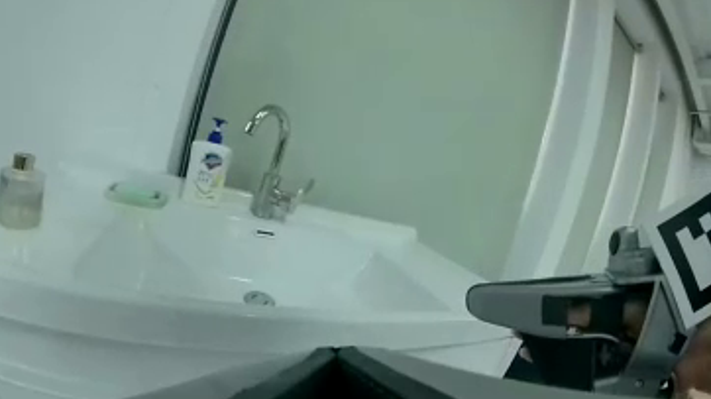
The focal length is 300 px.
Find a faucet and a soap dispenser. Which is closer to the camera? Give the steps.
Faucet: pixel (272, 205), depth: about 72.2 cm
Soap dispenser: pixel (211, 156), depth: about 63.2 cm
Depths: 63.2 < 72.2
Closer to the camera: soap dispenser
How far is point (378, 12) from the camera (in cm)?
92.0
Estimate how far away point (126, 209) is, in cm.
54.7
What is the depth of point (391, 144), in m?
1.049
